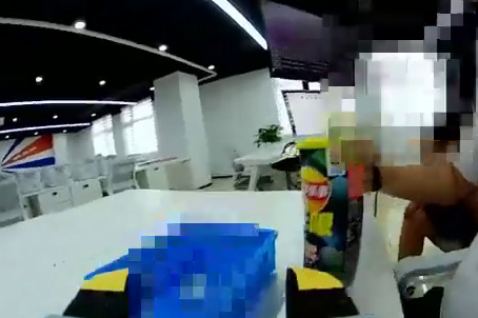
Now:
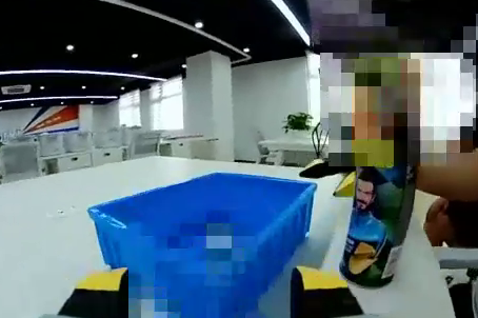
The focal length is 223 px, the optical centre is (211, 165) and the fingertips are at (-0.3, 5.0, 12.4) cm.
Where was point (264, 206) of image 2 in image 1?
[235, 251]
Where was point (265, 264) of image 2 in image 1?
[238, 305]
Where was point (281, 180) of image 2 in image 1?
[247, 232]
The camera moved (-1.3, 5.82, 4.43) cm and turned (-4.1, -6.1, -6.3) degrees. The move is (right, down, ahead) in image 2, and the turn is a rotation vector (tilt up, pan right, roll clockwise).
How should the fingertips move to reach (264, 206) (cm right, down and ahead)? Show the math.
In image 1: (235, 251)
Lens distortion: too large to triangulate
Depth by eye ~ 31.3 cm
Right of the camera ~ 7.8 cm
Down from the camera ~ 6.0 cm
Offset = (right, down, depth) - fingertips = (7.8, 6.0, 31.3) - (-0.3, 5.0, 12.4) = (8.1, 1.0, 18.9) cm
Between the fingers? no
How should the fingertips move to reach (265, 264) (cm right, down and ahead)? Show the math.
In image 1: (238, 305)
Lens distortion: too large to triangulate
Depth by eye ~ 15.9 cm
Right of the camera ~ 4.3 cm
Down from the camera ~ 7.8 cm
Offset = (right, down, depth) - fingertips = (4.3, 7.8, 15.9) - (-0.3, 5.0, 12.4) = (4.6, 2.8, 3.5) cm
Between the fingers? no
